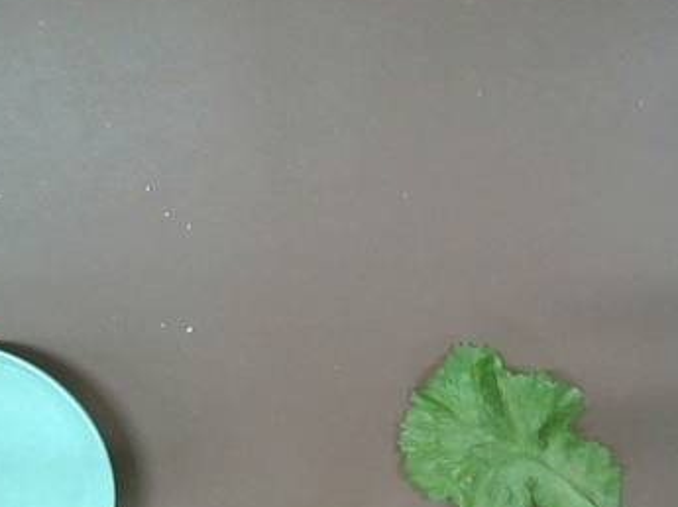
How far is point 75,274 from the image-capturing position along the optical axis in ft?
1.712

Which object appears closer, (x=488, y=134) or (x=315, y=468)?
(x=488, y=134)

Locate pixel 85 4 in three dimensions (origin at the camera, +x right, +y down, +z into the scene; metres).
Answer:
(-0.156, -0.153, 0.504)

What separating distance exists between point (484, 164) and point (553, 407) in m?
0.167

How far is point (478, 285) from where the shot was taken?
1.634ft

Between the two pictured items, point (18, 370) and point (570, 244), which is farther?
point (18, 370)

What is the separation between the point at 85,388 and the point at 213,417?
0.089 metres

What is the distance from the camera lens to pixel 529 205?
490 millimetres

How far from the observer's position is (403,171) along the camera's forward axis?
496 millimetres

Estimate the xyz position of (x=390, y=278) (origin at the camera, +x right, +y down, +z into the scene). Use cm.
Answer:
(3.4, 1.7, 50.3)

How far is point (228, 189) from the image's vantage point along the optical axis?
0.507m

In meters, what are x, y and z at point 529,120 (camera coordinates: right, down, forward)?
(0.122, -0.084, 0.485)

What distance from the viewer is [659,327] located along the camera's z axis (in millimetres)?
489

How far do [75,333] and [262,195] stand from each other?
0.157m

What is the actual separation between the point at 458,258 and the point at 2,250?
0.300 metres

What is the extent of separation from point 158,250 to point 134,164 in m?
0.057

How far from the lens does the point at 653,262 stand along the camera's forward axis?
48.5 cm

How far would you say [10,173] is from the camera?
0.519 meters

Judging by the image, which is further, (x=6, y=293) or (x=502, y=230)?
(x=6, y=293)

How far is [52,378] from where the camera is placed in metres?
0.531

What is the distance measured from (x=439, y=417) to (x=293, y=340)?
11.0 centimetres
